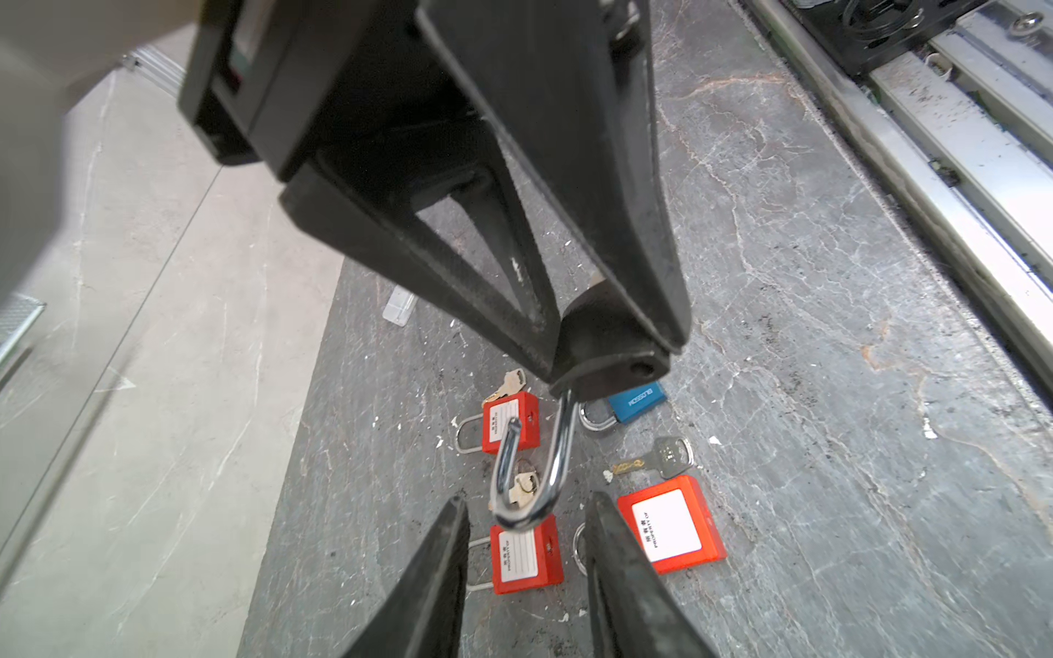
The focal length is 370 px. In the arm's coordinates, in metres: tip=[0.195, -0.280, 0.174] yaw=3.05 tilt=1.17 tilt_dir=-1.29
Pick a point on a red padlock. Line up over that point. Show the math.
Red padlock: pixel (667, 515)
Where the gripper would land: (703, 543)
Gap right in the picture ≈ -0.016 m
Gap up in the picture ≈ 0.013 m
Picture right, in the arm's axes = (cos(yaw), sin(yaw)) = (cos(3.05), sin(3.05)) = (-0.996, 0.091)
Picture up, in the arm's axes = (-sin(yaw), cos(yaw)) = (-0.091, -0.996)
Move = gap right * picture right + gap up * picture up = -0.016 * (-0.996, 0.091) + 0.013 * (-0.091, -0.996) = (0.015, -0.014) m
Target = tip + move = (0.195, -0.280) + (0.015, -0.014) = (0.210, -0.294) m
Length of the move = sqrt(0.015^2 + (-0.014)^2) = 0.021 m
Lined up before moving (within 0.02 m)? 0.021 >= 0.02, so no
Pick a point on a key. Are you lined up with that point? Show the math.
Key: pixel (663, 460)
Where the gripper would land: (703, 543)
Gap right in the picture ≈ -0.018 m
Gap up in the picture ≈ 0.043 m
Picture right, in the arm's axes = (cos(yaw), sin(yaw)) = (cos(3.05), sin(3.05)) = (-0.996, 0.091)
Picture up, in the arm's axes = (-sin(yaw), cos(yaw)) = (-0.091, -0.996)
Move = gap right * picture right + gap up * picture up = -0.018 * (-0.996, 0.091) + 0.043 * (-0.091, -0.996) = (0.014, -0.044) m
Target = tip + move = (0.195, -0.280) + (0.014, -0.044) = (0.209, -0.324) m
Length of the move = sqrt(0.014^2 + (-0.044)^2) = 0.046 m
Lined up (within 0.02 m)? 0.046 >= 0.02, so no
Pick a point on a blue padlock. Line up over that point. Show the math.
Blue padlock: pixel (630, 409)
Where the gripper would land: (703, 543)
Gap right in the picture ≈ -0.030 m
Gap up in the picture ≈ 0.073 m
Picture right, in the arm's axes = (cos(yaw), sin(yaw)) = (cos(3.05), sin(3.05)) = (-0.996, 0.091)
Picture up, in the arm's axes = (-sin(yaw), cos(yaw)) = (-0.091, -0.996)
Move = gap right * picture right + gap up * picture up = -0.030 * (-0.996, 0.091) + 0.073 * (-0.091, -0.996) = (0.023, -0.075) m
Target = tip + move = (0.195, -0.280) + (0.023, -0.075) = (0.218, -0.355) m
Length of the move = sqrt(0.023^2 + (-0.075)^2) = 0.078 m
Lined up before moving (within 0.02 m)? 0.078 >= 0.02, so no
